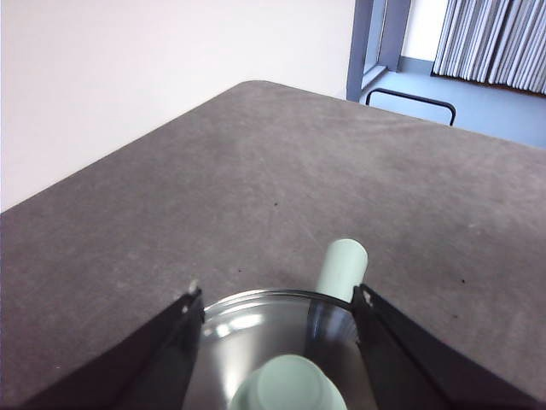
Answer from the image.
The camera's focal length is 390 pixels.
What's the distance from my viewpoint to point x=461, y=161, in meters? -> 0.61 m
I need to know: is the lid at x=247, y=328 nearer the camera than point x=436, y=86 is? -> yes
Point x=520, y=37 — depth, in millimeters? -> 2467 mm
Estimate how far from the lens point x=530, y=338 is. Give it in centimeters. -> 37 cm
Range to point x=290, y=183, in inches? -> 22 in
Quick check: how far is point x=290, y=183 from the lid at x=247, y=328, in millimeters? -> 343 mm
